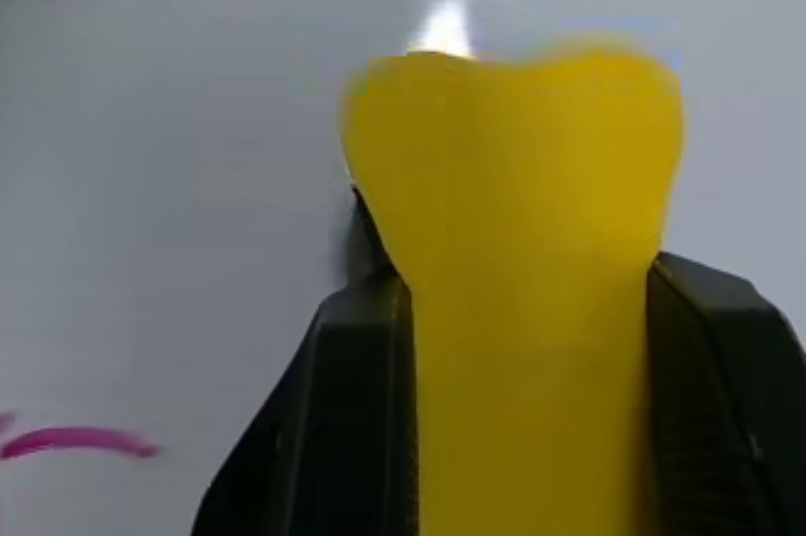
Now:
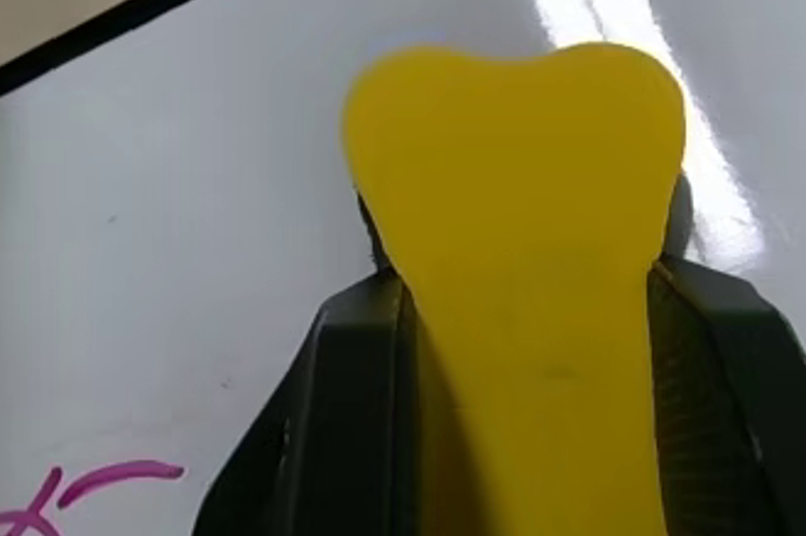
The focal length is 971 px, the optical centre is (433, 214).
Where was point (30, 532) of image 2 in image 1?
out of view
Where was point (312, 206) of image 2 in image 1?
hidden
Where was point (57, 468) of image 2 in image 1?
[5, 413]
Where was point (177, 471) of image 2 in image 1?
[155, 450]
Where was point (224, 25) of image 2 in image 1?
[323, 8]
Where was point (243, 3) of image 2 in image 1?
out of view
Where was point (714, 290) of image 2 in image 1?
on the gripper
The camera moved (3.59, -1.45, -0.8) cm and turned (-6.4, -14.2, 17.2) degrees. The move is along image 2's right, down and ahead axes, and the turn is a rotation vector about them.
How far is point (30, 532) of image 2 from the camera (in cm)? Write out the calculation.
In image 1: out of view, so can't triangulate
Depth by eye: about 12.6 cm
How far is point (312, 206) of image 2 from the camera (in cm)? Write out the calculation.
In image 1: hidden, so can't triangulate
Depth by eye: about 12.5 cm
